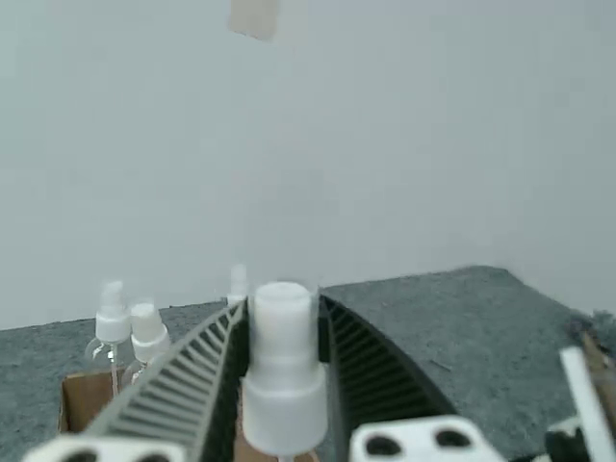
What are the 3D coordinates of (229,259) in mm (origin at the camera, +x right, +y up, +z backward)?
(-117, -37, -670)

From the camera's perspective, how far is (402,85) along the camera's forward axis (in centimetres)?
65.9

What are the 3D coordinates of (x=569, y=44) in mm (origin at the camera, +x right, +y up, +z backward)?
(444, 321, -732)

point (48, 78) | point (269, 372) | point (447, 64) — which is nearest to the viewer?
point (269, 372)

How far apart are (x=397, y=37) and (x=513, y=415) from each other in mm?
519

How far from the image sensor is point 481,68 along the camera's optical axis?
696mm

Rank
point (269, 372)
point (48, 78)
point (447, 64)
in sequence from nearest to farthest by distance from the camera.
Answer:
point (269, 372) < point (48, 78) < point (447, 64)

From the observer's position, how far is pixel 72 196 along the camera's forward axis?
540 mm

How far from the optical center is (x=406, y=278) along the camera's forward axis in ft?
2.678

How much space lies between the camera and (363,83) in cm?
63.4

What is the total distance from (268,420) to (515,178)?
0.814 meters

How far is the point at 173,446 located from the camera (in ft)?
0.232

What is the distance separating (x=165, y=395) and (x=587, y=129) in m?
0.939

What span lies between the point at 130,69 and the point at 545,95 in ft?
2.207

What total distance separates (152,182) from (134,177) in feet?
0.076

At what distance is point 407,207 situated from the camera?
759 millimetres

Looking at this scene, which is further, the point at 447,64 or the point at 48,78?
the point at 447,64

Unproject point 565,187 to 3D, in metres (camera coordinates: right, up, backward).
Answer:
(0.508, 0.094, -0.852)

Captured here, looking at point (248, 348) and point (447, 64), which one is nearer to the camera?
point (248, 348)

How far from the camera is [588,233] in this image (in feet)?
3.018

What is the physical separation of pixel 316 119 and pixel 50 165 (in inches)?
13.74

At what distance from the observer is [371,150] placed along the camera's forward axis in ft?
2.253

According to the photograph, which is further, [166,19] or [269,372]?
[166,19]
